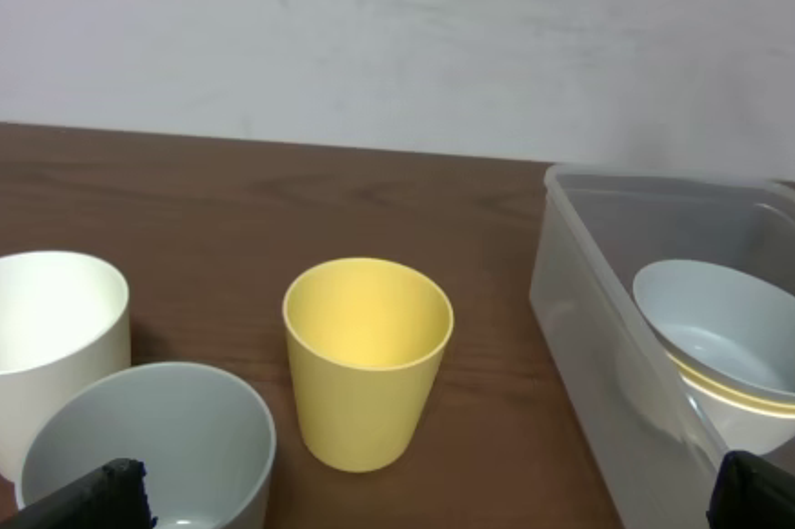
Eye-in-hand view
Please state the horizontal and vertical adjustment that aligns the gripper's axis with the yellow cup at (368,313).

left 26 millimeters and down 77 millimeters

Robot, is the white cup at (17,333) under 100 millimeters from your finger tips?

no

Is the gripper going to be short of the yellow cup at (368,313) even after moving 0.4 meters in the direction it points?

no

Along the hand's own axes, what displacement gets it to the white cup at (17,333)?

left 183 millimeters, down 68 millimeters and forward 157 millimeters

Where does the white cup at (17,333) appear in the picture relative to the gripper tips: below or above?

above

